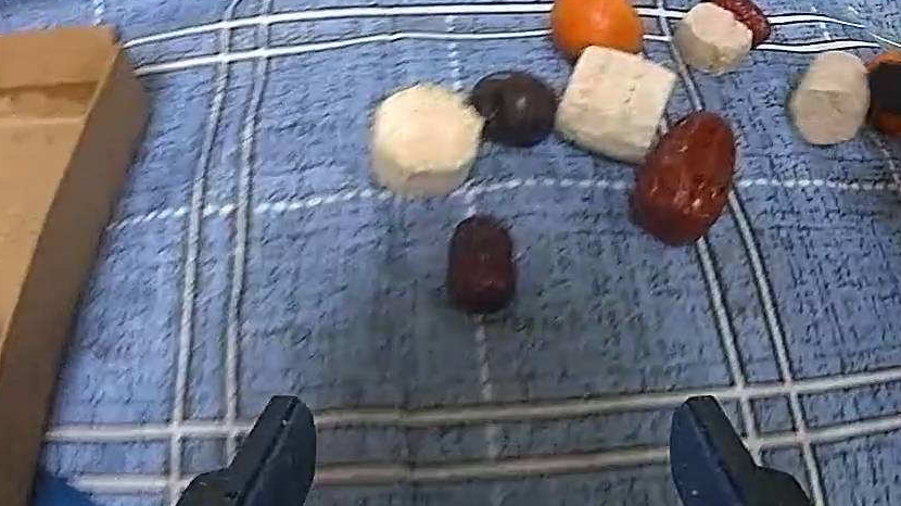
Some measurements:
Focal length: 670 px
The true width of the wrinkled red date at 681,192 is three centimetres.
